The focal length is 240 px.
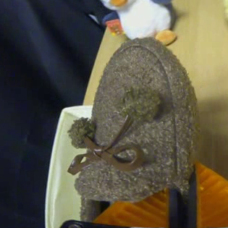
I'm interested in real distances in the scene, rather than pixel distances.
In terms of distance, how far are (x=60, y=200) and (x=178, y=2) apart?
60.9cm

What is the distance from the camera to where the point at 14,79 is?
834 mm

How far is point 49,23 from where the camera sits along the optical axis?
89.5cm

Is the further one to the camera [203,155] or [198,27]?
[198,27]

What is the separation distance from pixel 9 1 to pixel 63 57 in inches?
13.94

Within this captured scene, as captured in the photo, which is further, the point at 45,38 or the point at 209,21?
the point at 45,38

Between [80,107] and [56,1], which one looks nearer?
[80,107]

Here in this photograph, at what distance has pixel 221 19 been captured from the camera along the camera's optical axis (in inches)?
17.97

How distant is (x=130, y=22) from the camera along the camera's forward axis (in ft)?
1.654

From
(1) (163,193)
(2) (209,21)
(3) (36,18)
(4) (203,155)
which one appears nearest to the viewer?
(1) (163,193)

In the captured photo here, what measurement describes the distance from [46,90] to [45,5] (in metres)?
0.391

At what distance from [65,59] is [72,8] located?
0.249 meters

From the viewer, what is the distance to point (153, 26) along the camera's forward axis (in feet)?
1.632

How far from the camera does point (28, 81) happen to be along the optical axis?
2.897 ft

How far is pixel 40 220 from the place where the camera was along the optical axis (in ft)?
2.641

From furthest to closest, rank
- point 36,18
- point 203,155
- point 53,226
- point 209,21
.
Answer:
point 36,18, point 209,21, point 203,155, point 53,226

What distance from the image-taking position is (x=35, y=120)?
2.900 ft

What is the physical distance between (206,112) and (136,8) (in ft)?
0.969

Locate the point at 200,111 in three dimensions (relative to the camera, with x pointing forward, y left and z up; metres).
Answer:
(0.421, -0.158, 0.002)

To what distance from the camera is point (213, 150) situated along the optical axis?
38.1 centimetres

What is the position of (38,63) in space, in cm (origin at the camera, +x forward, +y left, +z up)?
(94.3, 32.6, 22.1)

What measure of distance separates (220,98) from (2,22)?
84.0 cm

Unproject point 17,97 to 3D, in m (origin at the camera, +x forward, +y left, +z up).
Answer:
(0.838, 0.362, 0.052)
